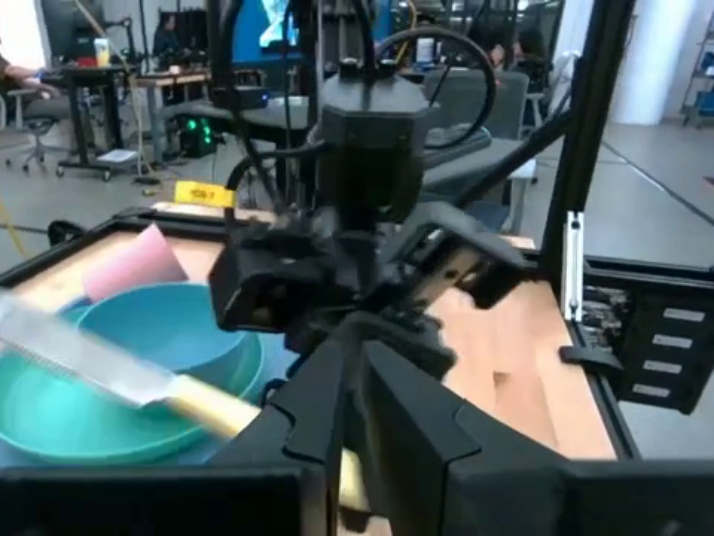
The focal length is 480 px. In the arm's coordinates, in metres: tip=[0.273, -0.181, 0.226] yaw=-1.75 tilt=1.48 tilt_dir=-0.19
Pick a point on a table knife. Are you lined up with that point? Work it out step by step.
Table knife: at (15, 335)
Where the gripper would land, going straight down: below the picture
Offset right in the picture ≈ -0.102 m
Offset up in the picture ≈ 0.040 m
Picture right, in the arm's axes = (cos(yaw), sin(yaw)) = (cos(-1.75), sin(-1.75)) = (-0.178, -0.984)
Picture up, in the arm's axes = (-sin(yaw), cos(yaw)) = (0.984, -0.178)
Move = offset right * picture right + offset up * picture up = -0.102 * (-0.178, -0.984) + 0.040 * (0.984, -0.178) = (0.058, 0.093) m
Goal = tip + move = (0.273, -0.181) + (0.058, 0.093) = (0.331, -0.088) m
Distance to move = sqrt(0.058^2 + 0.093^2) = 0.110 m
Lined up (within 0.02 m)? 0.110 >= 0.02, so no
